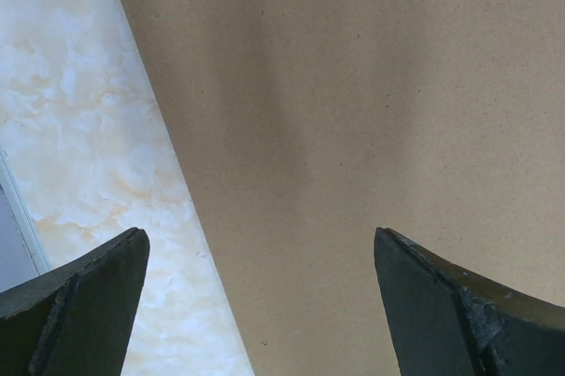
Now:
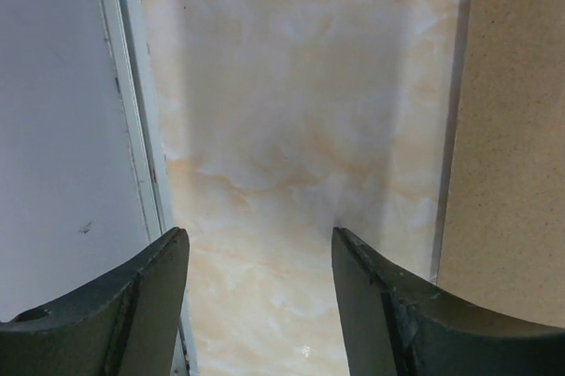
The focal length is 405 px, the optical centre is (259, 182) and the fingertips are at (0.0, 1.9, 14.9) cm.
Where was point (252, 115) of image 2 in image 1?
[78, 178]
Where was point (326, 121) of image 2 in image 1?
[118, 171]
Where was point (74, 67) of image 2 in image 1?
out of view
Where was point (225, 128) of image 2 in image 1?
[65, 190]
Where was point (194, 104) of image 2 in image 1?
[42, 180]
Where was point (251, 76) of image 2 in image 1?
[70, 155]
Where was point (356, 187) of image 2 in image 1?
[148, 205]
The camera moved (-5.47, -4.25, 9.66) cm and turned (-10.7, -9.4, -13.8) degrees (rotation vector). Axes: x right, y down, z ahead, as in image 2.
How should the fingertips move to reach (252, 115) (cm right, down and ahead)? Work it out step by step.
In image 1: (78, 178)
Lens distortion: small
Without the rotation = (78, 178) rotated by (10.7, 9.4, 13.8) degrees = (163, 70)
Shift in x = 163 − 252 = -89 px
Pixels from centre = 163 − 259 = -96 px
Depth = (focal length × move right − pixels from centre × move ahead) ÷ shift = (405 × (-5.47) − (-96) × 9.66) ÷ (-89) = (-2215.35 − (-927.36)) ÷ (-89) = -1287.99 ÷ (-89) = 14.5 cm
Right of the camera = (x − centre x) × depth ÷ focal length = (252 − 259) × 14.5 ÷ 405 = -0.3 cm
Down from the camera = (y − centre y) × depth ÷ focal length = (115 − 182) × 14.5 ÷ 405 = -2.4 cm
Offset = (right, down, depth) − fingertips = (-0.3, -2.4, 14.5) − (0.0, 1.9, 14.9) = (-0.3, -4.3, -0.4) cm
If I closed now, would that point be between the fingertips? no
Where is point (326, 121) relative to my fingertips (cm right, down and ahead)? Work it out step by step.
In image 1: (118, 171)
Lens distortion: small
Without the rotation = (118, 171) rotated by (10.7, 9.4, 13.8) degrees = (201, 71)
Shift in x = 201 − 326 = -125 px
Pixels from centre = 201 − 259 = -58 px
Depth = (focal length × move right − pixels from centre × move ahead) ÷ shift = (405 × (-5.47) − (-58) × 9.66) ÷ (-125) = (-2215.35 − (-560.28)) ÷ (-125) = -1655.07 ÷ (-125) = 13.2 cm
Right of the camera = (x − centre x) × depth ÷ focal length = (326 − 259) × 13.2 ÷ 405 = 2.2 cm
Down from the camera = (y − centre y) × depth ÷ focal length = (121 − 182) × 13.2 ÷ 405 = -2.0 cm
Offset = (right, down, depth) − fingertips = (2.2, -2.0, 13.2) − (0.0, 1.9, 14.9) = (2.2, -3.9, -1.7) cm
If I closed now, would that point be between the fingertips? no
